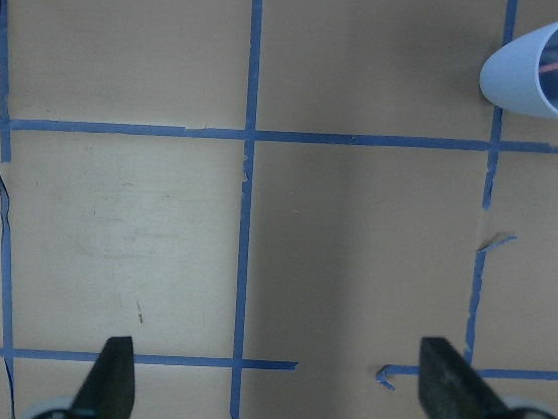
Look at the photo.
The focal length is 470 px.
How far left/right must the TCP travel to sit in line with the cup at 520,72?
(A) 21.0cm left
(B) 21.0cm right
Answer: (B) 21.0cm right
What distance along the pointing axis separates the jaws from the cup at 520,72?
(A) 22.7cm
(B) 11.6cm
Answer: (A) 22.7cm
